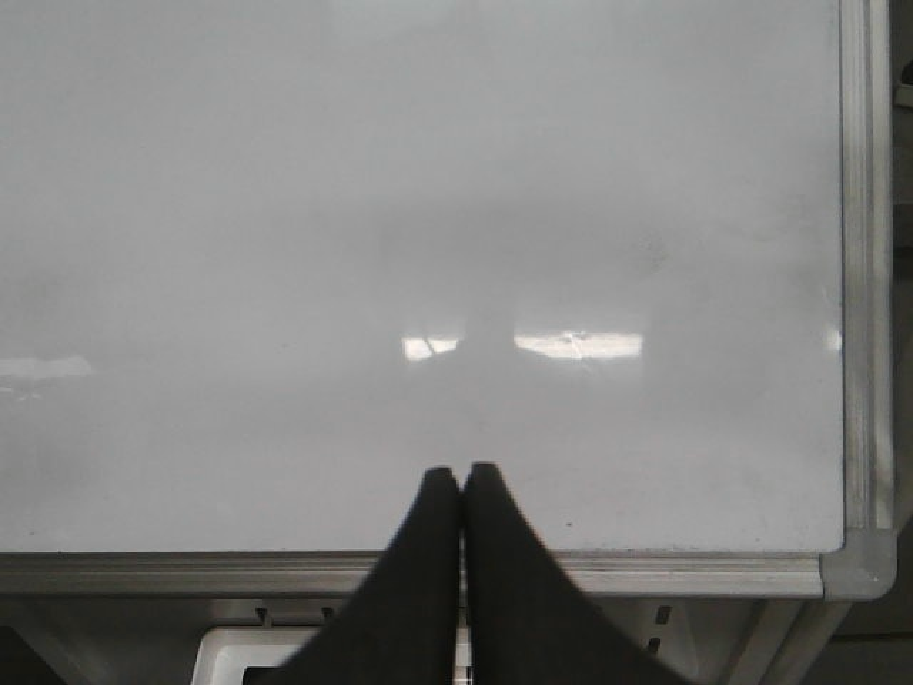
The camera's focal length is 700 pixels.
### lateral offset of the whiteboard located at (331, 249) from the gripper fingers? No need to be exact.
54 mm to the left

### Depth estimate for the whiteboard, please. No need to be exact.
303 mm

